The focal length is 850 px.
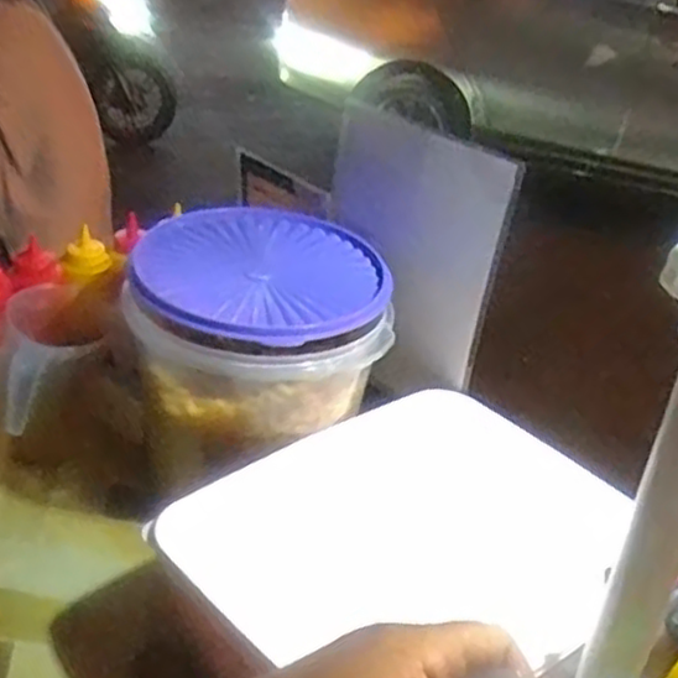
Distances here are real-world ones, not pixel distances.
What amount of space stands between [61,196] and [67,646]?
711mm

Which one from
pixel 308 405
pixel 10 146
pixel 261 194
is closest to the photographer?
pixel 308 405

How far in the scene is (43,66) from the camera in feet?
3.677

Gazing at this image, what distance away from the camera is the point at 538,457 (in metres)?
0.811

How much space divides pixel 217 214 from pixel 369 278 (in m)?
0.181

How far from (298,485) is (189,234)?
0.294m

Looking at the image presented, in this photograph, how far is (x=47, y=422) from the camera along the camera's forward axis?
822mm

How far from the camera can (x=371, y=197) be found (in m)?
0.865

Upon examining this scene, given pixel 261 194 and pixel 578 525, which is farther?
pixel 261 194

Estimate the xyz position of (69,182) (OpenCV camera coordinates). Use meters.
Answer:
(-0.383, -0.221, 1.203)

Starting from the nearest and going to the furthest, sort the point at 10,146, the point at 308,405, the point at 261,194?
1. the point at 308,405
2. the point at 261,194
3. the point at 10,146

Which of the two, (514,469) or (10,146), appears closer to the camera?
(514,469)

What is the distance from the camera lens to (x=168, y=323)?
0.741 metres

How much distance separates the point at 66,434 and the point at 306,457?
0.860 feet

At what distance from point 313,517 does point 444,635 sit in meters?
0.430

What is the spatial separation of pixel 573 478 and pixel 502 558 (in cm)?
10.4

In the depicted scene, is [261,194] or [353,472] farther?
[261,194]

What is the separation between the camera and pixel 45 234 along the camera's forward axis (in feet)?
4.112

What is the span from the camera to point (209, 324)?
2.403 ft

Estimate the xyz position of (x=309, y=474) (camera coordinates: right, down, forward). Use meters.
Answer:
(-0.026, 0.121, 0.746)

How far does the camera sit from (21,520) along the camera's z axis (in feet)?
2.662

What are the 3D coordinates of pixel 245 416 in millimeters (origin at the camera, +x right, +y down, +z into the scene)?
(-86, 71, 765)

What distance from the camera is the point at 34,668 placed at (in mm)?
686
